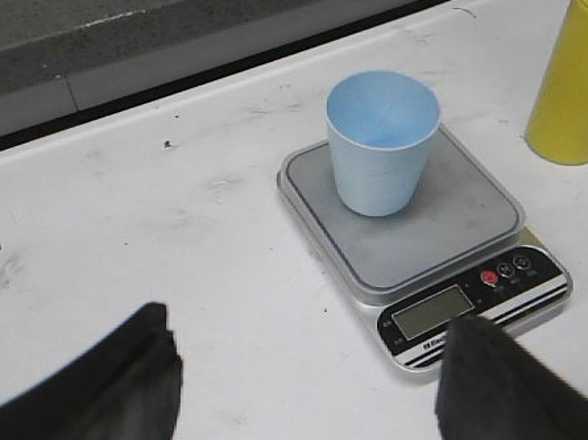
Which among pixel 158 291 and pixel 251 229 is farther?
pixel 251 229

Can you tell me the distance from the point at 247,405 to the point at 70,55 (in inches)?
12.30

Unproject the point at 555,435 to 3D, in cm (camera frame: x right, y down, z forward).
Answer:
(3.2, 2.6, 7.9)

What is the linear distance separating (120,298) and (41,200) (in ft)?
0.398

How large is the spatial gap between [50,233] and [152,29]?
187 mm

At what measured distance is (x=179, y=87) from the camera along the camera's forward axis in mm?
616

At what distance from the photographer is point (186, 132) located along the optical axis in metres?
0.575

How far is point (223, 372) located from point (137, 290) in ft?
0.303

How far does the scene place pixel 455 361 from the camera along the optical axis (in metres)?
0.112

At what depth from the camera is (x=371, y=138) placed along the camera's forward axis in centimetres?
46.1

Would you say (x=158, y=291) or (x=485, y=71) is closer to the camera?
(x=158, y=291)

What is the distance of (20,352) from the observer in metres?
0.447

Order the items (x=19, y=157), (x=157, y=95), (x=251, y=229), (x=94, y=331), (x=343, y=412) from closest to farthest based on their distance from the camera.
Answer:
(x=343, y=412) → (x=94, y=331) → (x=251, y=229) → (x=19, y=157) → (x=157, y=95)

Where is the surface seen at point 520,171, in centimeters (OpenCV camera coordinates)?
(19.0, -4.0, 53.6)

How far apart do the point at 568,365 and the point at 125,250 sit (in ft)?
1.067

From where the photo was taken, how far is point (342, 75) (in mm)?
618

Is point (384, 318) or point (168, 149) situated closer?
point (384, 318)

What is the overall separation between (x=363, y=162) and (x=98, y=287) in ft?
0.707

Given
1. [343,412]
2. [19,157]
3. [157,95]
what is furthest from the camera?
[157,95]

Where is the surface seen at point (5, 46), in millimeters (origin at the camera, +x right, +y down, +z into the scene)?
(-218, -132, 501)

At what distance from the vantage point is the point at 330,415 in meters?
0.410

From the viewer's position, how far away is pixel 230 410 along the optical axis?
1.363 ft

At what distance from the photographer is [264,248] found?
49.3 cm
